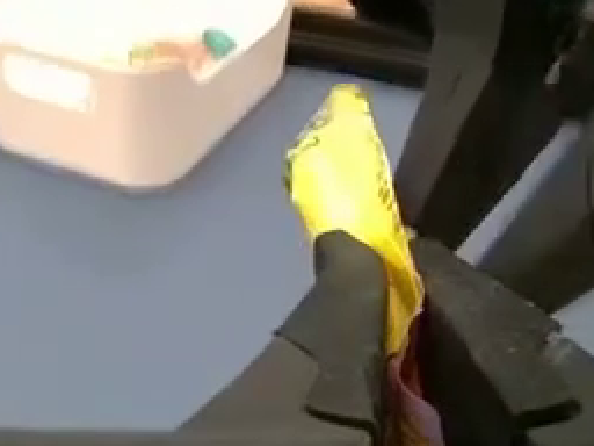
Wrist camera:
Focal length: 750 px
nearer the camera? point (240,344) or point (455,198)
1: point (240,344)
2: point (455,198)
2
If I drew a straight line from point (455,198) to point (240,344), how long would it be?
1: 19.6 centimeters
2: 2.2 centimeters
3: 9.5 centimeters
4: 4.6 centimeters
1
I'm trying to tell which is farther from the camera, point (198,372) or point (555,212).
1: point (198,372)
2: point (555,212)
1
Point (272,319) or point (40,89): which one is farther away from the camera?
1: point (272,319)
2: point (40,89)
2
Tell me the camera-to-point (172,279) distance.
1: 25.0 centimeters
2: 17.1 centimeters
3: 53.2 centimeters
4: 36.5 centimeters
4
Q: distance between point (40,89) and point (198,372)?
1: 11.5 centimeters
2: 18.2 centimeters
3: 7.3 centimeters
2
